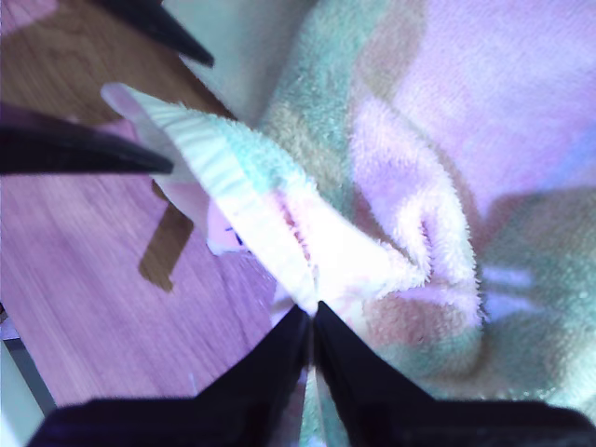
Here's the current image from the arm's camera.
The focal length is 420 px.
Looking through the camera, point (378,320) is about 14.8 centimeters away.
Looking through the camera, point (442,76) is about 14.8 centimeters away.
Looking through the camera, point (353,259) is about 12.8 centimeters away.
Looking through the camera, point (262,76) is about 17.3 centimeters away.
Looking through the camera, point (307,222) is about 12.4 centimeters away.
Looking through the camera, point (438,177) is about 13.6 centimeters away.
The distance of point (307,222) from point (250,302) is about 7.2 centimeters.
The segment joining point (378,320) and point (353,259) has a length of 3.3 centimeters.
